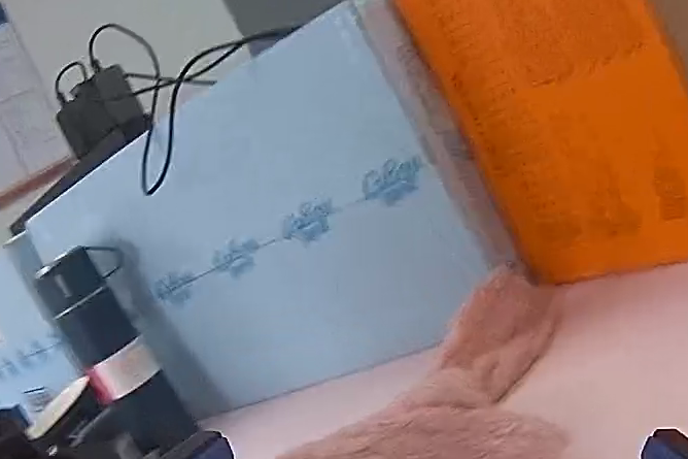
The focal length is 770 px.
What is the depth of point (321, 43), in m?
0.566
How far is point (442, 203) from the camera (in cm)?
59.0
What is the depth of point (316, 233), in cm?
63.6
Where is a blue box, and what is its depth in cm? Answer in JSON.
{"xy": [315, 236], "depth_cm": 63.8}
